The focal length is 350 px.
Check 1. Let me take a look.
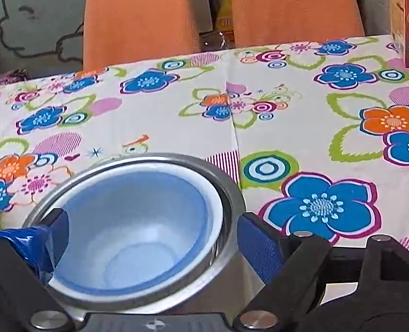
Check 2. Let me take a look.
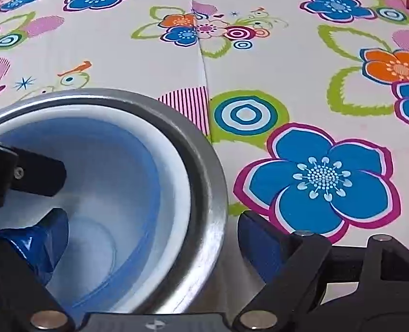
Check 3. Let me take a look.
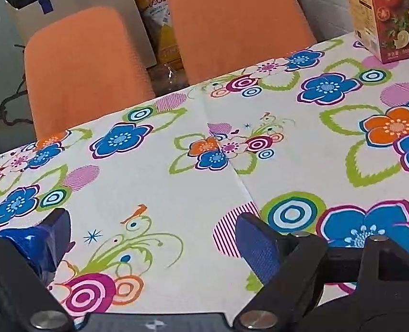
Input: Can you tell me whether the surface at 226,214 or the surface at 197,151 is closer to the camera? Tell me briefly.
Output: the surface at 226,214
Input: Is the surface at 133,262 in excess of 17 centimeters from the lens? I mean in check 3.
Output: yes
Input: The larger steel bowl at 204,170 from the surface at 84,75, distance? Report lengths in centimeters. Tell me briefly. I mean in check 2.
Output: About 18.6 centimeters apart.
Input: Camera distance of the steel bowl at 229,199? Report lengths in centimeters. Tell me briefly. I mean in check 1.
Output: Somewhere near 19.4 centimeters.
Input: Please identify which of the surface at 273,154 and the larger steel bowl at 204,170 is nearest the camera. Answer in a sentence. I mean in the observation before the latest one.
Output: The larger steel bowl at 204,170 sits closer.
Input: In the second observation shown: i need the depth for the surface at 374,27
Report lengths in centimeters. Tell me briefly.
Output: Maybe 30.4 centimeters.
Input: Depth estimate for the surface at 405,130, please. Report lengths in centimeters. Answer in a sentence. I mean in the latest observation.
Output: The camera is 30.8 centimeters from the surface at 405,130.
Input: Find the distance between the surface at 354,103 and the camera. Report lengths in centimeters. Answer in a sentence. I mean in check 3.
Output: The depth is 37.3 centimeters.
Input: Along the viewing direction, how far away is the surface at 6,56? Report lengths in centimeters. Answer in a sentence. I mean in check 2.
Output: That's 29.9 centimeters.
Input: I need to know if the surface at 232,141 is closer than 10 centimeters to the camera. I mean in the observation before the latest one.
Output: no
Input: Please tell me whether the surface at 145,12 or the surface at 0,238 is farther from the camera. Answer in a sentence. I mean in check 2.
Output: The farther one is the surface at 145,12.
